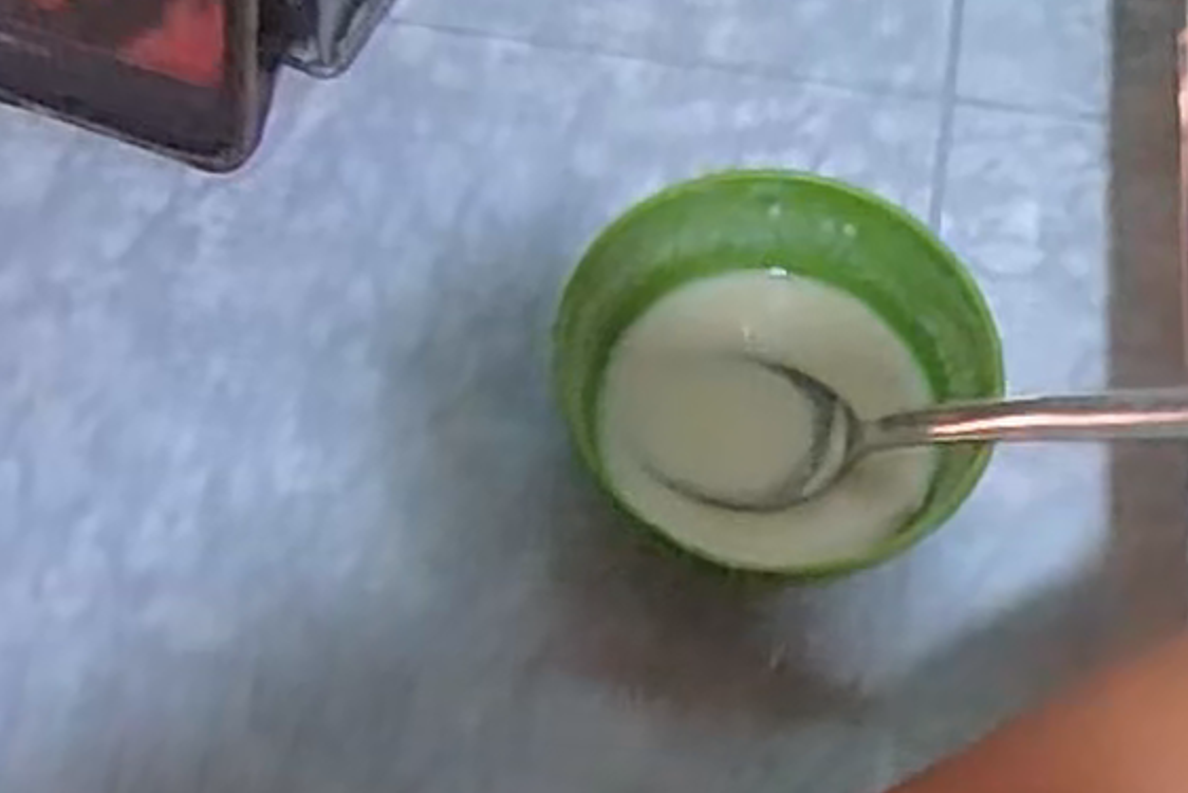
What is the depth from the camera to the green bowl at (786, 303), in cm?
36.3
